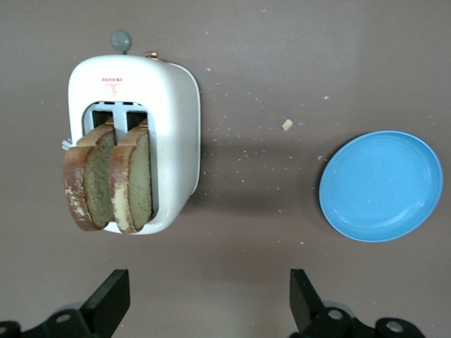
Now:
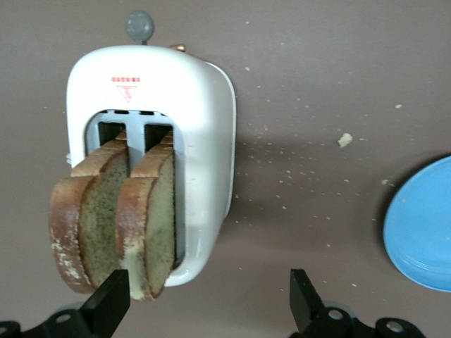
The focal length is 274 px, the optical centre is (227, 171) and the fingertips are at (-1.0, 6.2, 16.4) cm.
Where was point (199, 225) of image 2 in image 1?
[169, 185]
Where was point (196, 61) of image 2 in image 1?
[162, 65]
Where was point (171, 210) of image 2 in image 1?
[147, 174]
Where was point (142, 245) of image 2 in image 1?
[126, 188]
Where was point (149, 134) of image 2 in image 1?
[130, 119]
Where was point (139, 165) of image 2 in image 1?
[123, 138]
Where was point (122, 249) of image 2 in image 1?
[113, 191]
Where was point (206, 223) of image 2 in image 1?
[175, 184]
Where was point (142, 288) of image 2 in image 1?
[127, 219]
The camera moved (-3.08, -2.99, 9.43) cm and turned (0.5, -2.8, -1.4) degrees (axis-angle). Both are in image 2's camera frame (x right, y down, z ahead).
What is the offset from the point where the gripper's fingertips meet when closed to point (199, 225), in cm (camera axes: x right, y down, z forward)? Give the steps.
In image 1: (169, 185)
Lens distortion: small
With the camera's turn undone = (169, 185) rotated by (-0.5, 2.8, 1.4) degrees = (182, 186)
Parallax in y = 186 − 225 = -39 px
Pixels from centre = 186 − 171 = 15 px
Depth = (focal length × move down − pixels from centre × move ahead) ÷ parallax = (274 × (-2.99) − 15 × 9.43) ÷ (-39) = (-819.26 − 141.45) ÷ (-39) = -960.71 ÷ (-39) = 24.6 cm
Right of the camera = (x − centre x) × depth ÷ focal length = (199 − 227) × 24.6 ÷ 274 = -2.5 cm
Down from the camera = (y − centre y) × depth ÷ focal length = (225 − 171) × 24.6 ÷ 274 = 4.8 cm
From the fingertips = (right, down, depth) − fingertips = (-2.5, 4.8, 24.6) − (-1.0, 6.2, 16.4) = (-1.5, -1.4, 8.2) cm
Between the fingers? no
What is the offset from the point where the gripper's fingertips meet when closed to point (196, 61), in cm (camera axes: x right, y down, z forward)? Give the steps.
In image 1: (162, 65)
Lens distortion: small, but the point shifts too little to triangulate reliably
Depth ≈ 23.0 cm
Right of the camera = (x − centre x) × depth ÷ focal length = (196 − 227) × 23.0 ÷ 274 = -2.6 cm
Down from the camera = (y − centre y) × depth ÷ focal length = (61 − 171) × 23.0 ÷ 274 = -9.2 cm
From the fingertips = (right, down, depth) − fingertips = (-2.6, -9.2, 23.0) − (-1.0, 6.2, 16.4) = (-1.6, -15.4, 6.6) cm
Between the fingers? no
